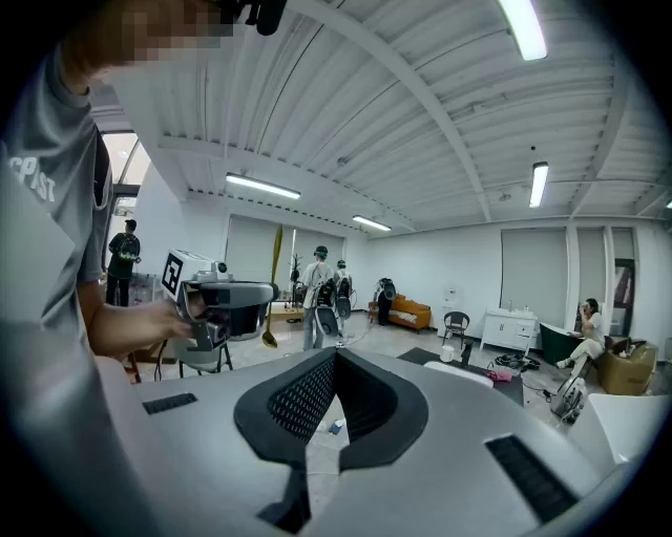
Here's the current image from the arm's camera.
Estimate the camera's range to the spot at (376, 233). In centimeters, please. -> Approximately 526.3 centimeters.
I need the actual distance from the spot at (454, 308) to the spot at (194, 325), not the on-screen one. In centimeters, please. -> Approximately 416.5 centimeters.
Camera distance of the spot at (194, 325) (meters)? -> Approximately 0.181 meters.
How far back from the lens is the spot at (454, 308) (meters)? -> Approximately 3.090 meters.
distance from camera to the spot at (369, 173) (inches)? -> Approximately 85.9 inches.
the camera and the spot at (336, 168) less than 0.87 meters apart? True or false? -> False.
